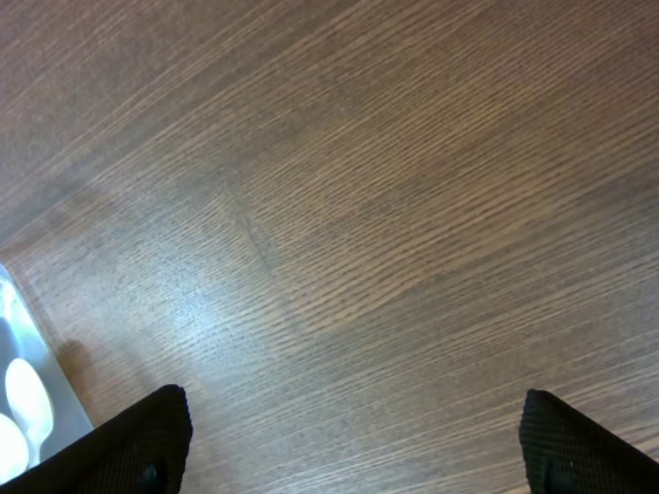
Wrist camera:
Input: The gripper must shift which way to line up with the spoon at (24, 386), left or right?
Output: Left.
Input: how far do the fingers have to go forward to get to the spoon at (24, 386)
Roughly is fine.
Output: 6 in.
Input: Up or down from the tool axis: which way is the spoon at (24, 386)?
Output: Down.
